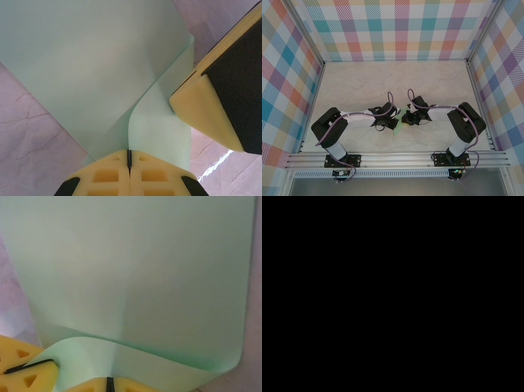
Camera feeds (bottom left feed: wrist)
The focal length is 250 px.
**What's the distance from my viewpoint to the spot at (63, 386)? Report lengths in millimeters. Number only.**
121

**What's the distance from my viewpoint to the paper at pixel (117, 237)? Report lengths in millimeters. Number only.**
73

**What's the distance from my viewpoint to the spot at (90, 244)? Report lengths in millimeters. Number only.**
81

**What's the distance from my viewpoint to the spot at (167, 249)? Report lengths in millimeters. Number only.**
64

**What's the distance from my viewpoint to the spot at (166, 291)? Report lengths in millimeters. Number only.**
69

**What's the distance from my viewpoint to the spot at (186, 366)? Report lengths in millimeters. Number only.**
73

